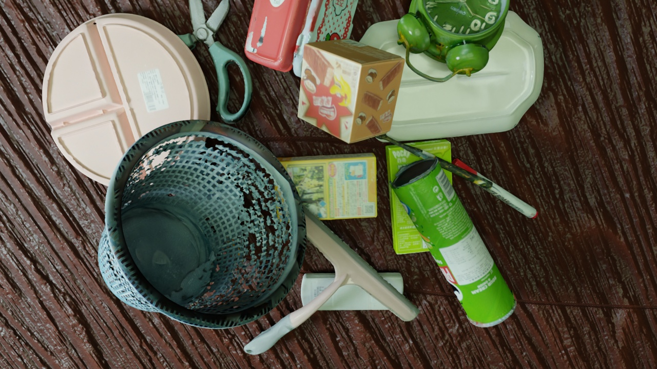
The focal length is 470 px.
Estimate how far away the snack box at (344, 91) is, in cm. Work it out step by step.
Opposite edges: (299, 91), (398, 91)
Actual size parallel to the image plane ~ 11.9 cm
Apparent size = 398 - 299 = 99 px
Depth = focal length * actual size / apparent size = 470 * 11.9 / 99 = 56.5 cm
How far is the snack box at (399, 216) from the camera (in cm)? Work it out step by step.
Opposite edges: (417, 142), (426, 251)
Actual size parallel to the image plane ~ 15.4 cm
Apparent size = sqrt((426 - 417)**2 + (251 - 142)**2) = 109 px
Depth = focal length * actual size / apparent size = 470 * 15.4 / 109 = 66.4 cm
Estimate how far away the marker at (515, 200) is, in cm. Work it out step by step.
Opposite edges: (452, 161), (537, 216)
Actual size parallel to the image plane ~ 14.2 cm
Apparent size = sqrt((537 - 452)**2 + (216 - 161)**2) = 101 px
Depth = focal length * actual size / apparent size = 470 * 14.2 / 101 = 66.1 cm
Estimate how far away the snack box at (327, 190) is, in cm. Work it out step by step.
Opposite edges: (281, 163), (376, 158)
Actual size parallel to the image plane ~ 13.1 cm
Apparent size = sqrt((376 - 281)**2 + (163 - 158)**2) = 95 px
Depth = focal length * actual size / apparent size = 470 * 13.1 / 95 = 64.8 cm
